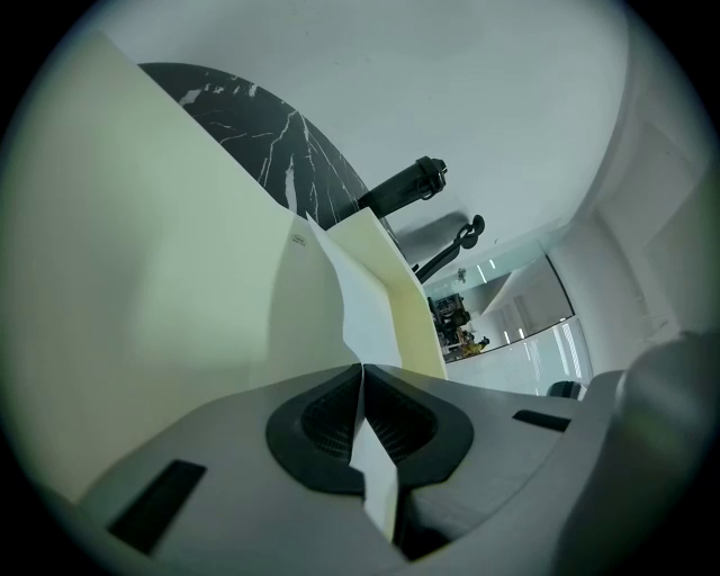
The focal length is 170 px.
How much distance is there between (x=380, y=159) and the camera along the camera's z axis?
0.594 m

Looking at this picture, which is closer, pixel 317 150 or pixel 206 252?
pixel 206 252

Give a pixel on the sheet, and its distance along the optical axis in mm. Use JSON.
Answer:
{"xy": [358, 320], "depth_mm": 188}

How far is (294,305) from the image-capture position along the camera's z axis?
0.399 ft

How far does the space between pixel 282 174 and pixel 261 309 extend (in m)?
0.159

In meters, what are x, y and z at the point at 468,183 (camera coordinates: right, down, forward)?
(0.591, -0.564, 0.750)

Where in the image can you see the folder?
(147, 281)

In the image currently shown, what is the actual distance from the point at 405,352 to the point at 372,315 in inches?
3.85

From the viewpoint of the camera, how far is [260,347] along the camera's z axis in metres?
0.089

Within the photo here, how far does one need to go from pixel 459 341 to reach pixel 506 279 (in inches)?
82.49

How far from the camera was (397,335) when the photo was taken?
0.275m

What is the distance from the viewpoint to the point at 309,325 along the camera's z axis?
128mm

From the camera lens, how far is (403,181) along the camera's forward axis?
328 millimetres

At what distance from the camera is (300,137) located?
242mm

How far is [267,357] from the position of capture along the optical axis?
90mm

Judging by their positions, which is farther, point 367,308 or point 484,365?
point 484,365

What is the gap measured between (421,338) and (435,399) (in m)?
0.209

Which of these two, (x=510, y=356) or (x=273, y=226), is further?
(x=510, y=356)

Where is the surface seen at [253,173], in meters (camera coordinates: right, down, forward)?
(-0.098, -0.105, 0.125)
